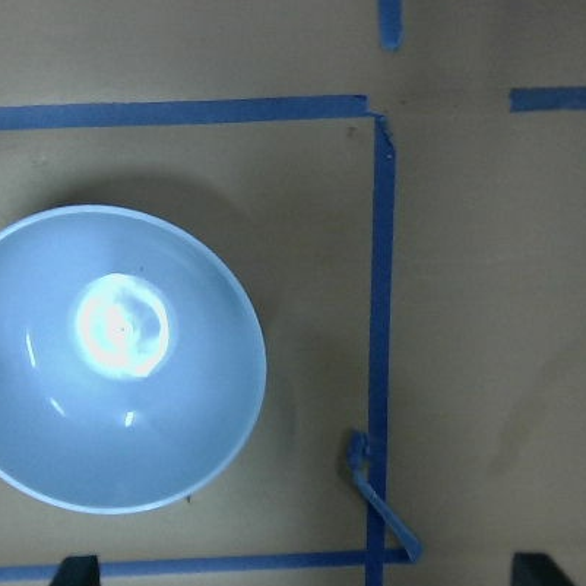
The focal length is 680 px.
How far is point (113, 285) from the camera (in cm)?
31.7
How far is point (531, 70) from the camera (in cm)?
30.0
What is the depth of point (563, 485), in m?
0.365
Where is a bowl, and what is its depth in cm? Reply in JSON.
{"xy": [101, 351], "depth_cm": 33.0}
